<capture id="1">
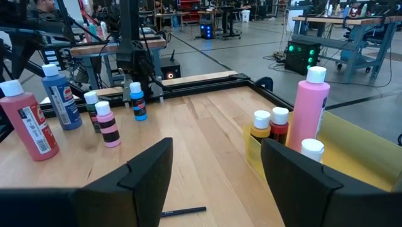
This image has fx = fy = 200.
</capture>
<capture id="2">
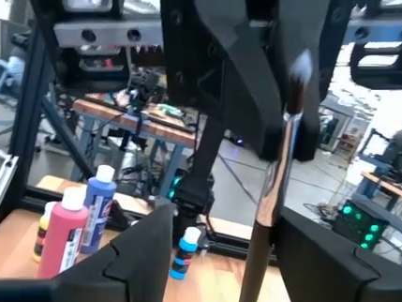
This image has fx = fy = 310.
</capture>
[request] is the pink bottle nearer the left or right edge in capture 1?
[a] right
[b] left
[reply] [b]
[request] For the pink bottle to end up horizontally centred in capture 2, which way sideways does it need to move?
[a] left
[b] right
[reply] [b]
